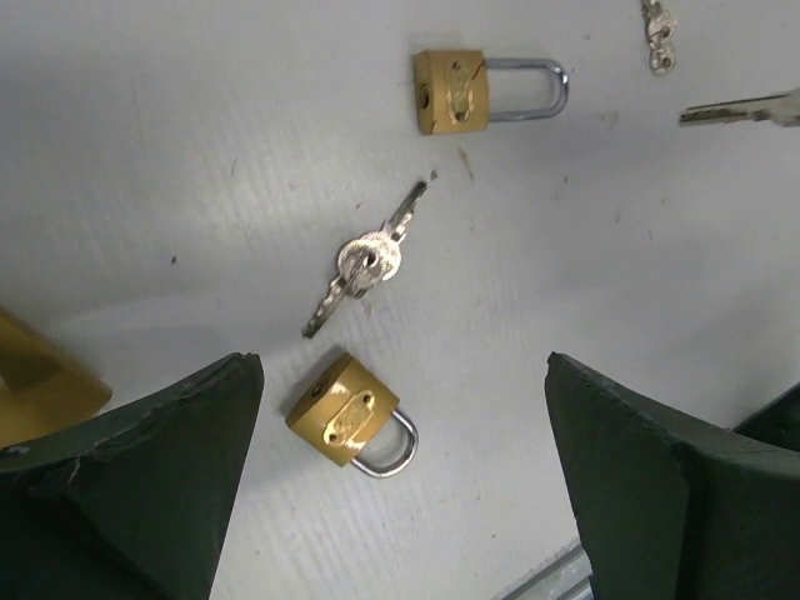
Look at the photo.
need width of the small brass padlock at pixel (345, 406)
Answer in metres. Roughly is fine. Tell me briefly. Looks like 0.04 m.
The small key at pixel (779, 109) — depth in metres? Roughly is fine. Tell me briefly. 0.12 m or so.
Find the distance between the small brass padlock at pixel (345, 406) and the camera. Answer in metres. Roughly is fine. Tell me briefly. Estimated at 0.19 m.
